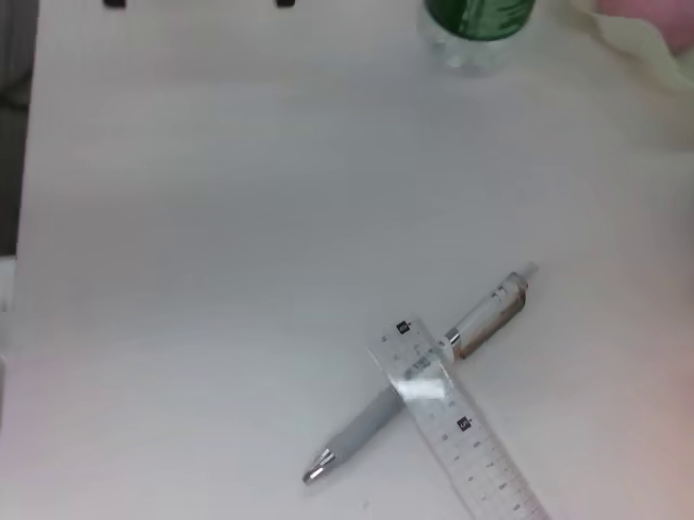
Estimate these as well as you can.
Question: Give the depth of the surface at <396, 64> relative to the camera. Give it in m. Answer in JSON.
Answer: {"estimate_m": 0.373}

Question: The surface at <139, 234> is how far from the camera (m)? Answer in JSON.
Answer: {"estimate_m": 0.320}

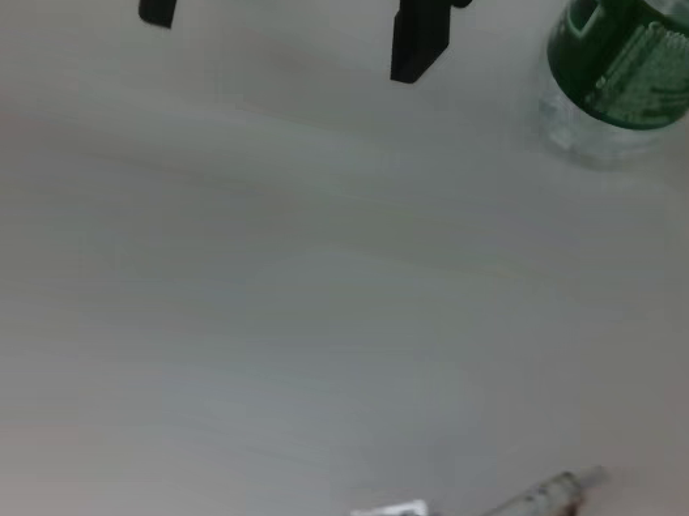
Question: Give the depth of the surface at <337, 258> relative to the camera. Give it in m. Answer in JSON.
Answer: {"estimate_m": 0.283}

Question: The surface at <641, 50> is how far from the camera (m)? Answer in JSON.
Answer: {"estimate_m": 0.256}

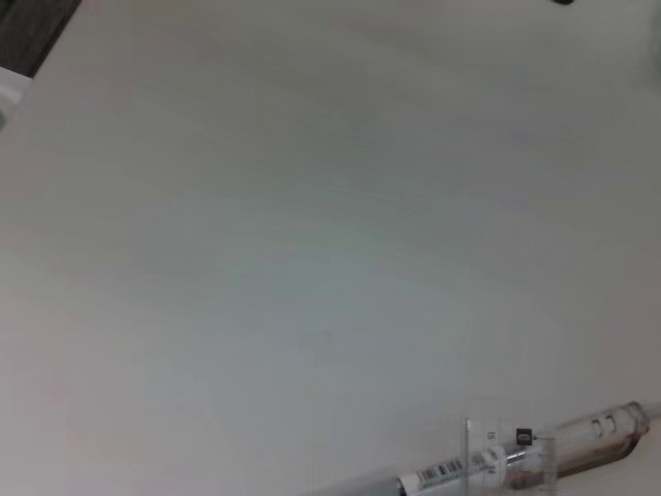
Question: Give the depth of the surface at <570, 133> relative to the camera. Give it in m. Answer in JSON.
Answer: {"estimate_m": 0.244}

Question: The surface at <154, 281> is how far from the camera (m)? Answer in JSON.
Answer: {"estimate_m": 0.209}

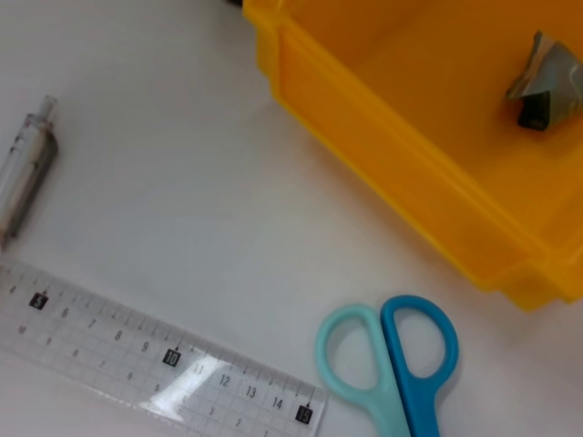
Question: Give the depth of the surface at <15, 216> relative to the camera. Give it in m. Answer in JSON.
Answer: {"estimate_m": 0.206}

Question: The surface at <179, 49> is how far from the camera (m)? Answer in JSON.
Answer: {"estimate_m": 0.253}

